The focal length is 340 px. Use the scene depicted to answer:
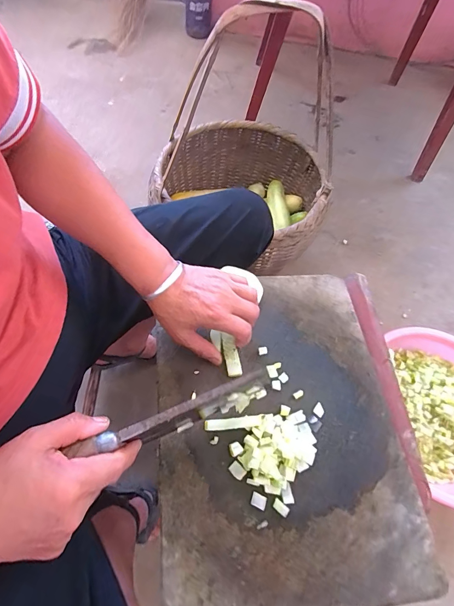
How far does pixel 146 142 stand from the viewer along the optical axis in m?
1.292

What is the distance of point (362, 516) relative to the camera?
15.54 inches

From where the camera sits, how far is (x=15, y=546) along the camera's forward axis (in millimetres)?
248

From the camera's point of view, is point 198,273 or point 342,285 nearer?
point 198,273

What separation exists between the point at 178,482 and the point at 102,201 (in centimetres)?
31.2

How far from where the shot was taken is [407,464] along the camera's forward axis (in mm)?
423

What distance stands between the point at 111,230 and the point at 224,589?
0.367 meters

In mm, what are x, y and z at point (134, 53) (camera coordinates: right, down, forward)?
(-413, -1125, 1370)

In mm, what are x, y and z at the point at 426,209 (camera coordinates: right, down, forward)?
(660, -323, 1160)

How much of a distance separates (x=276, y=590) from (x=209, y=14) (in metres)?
1.937

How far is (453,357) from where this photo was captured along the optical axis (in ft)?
2.768

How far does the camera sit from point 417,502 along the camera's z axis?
41.3 centimetres

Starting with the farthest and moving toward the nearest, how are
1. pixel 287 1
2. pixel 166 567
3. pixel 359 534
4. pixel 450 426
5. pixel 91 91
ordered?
pixel 91 91 > pixel 450 426 > pixel 287 1 > pixel 359 534 > pixel 166 567

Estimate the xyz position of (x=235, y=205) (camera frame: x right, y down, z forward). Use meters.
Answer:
(0.011, -0.150, 0.498)

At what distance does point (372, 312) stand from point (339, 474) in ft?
0.756

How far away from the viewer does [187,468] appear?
1.257 feet

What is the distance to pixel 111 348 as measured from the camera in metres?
0.679

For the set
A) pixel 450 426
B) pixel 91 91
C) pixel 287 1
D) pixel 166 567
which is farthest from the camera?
pixel 91 91

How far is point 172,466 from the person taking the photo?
1.252 feet

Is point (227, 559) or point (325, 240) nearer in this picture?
point (227, 559)

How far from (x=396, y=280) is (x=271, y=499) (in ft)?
2.668

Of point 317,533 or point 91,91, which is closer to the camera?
point 317,533

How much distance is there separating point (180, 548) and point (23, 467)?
18.7 centimetres
